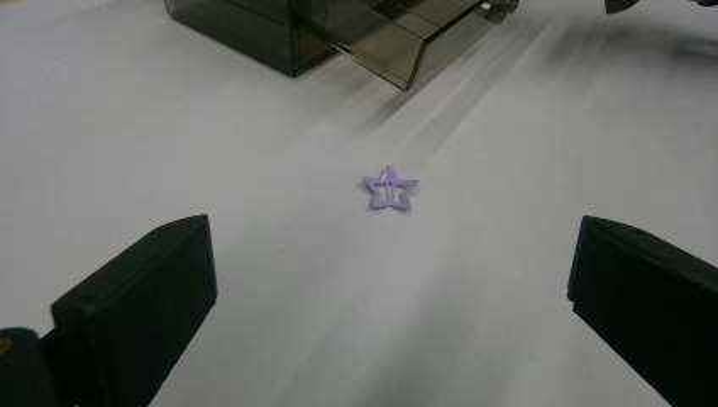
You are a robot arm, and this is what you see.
Camera-to-small purple star clip near (390, 187) range, in cm? Number only.
19.5

Along the viewing direction, how far away is pixel (419, 372), in cm? Number only.
13.8

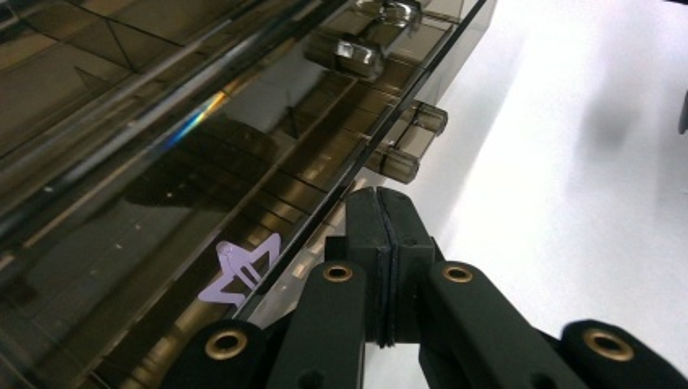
Camera-to-pixel (521, 65) range, in cm? Number only.
23.3

Along the viewing direction, how far away is pixel (317, 303), in cm? Number only.
6.2

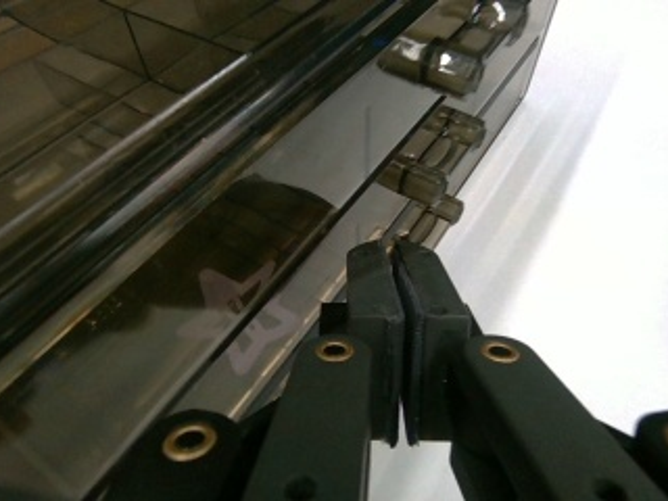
Camera-to-pixel (420, 481) range, in cm? Number only.
12.7

Along the viewing direction, how far away is pixel (610, 63), in cm? Number only.
23.9

